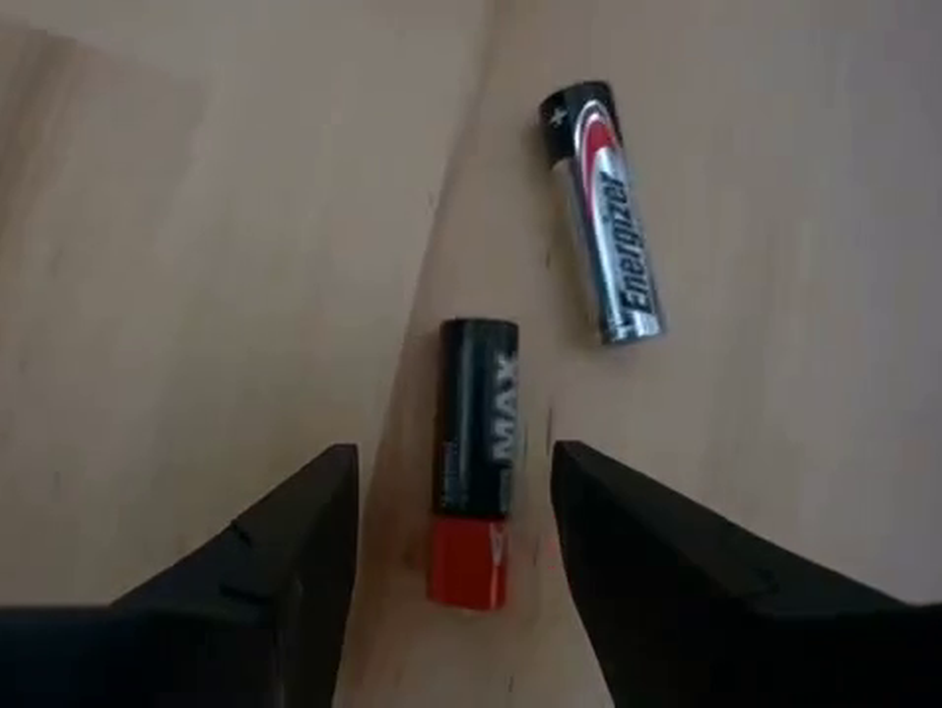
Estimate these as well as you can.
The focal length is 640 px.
real length of the red-ended battery at x=479, y=432 (cm)	5.0
the red-ended battery at x=479, y=432 est. width (cm)	1.4
the red-ended battery at x=479, y=432 z-depth (cm)	11.2
